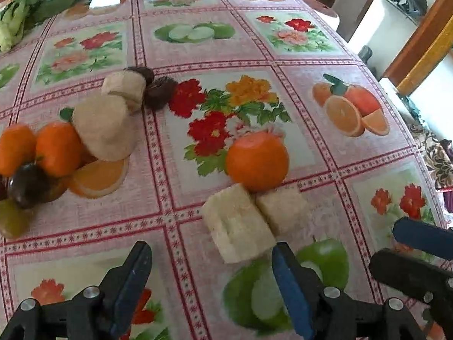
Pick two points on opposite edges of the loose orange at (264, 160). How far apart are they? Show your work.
True size ≈ 3.8 cm
Edge pixels: (225, 167), (288, 157)
Apparent size = √((288 - 225)² + (167 - 157)²) = 64 px
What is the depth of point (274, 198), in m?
0.121
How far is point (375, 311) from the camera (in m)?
0.063
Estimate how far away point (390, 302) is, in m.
0.061
